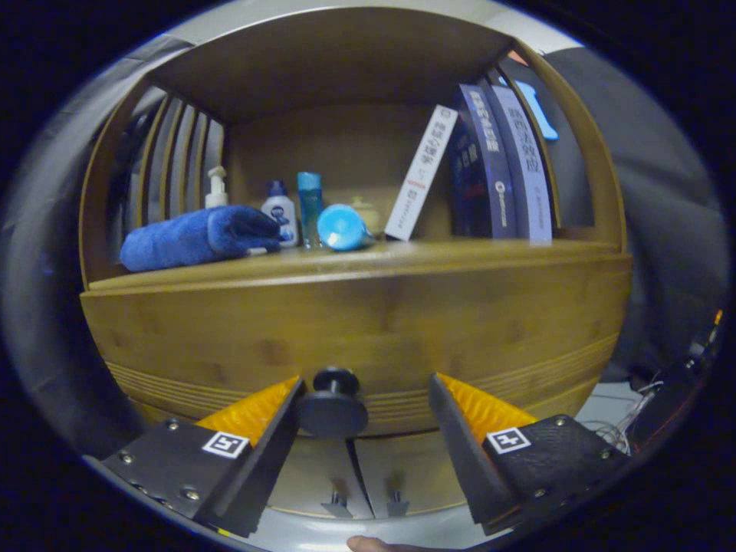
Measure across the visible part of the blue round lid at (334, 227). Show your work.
Physical size ≈ 3.4 cm
Edge pixels: (317, 227), (365, 227)
Apparent size = 365 - 317 = 48 px
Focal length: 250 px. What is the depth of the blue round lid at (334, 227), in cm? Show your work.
Depth = focal length * physical size / apparent size = 250 * 3.4 / 48 = 17.7 cm
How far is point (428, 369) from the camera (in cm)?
14.4
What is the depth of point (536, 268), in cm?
13.6
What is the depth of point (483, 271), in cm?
13.4
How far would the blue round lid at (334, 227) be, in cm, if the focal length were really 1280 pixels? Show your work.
Depth = focal length * physical size / apparent size = 1280 * 3.4 / 48 = 90.7 cm
